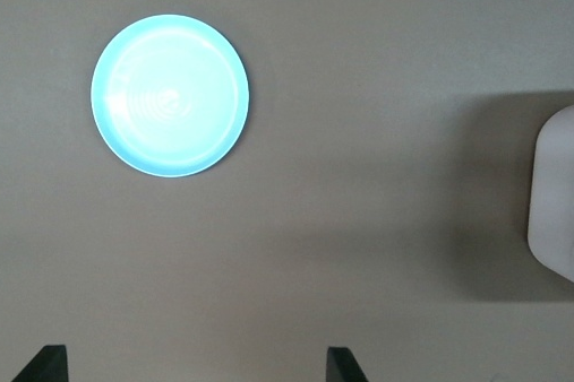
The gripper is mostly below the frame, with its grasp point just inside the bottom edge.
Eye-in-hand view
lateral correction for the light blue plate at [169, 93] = left
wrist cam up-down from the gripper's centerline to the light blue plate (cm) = up: 16
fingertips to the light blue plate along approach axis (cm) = 37
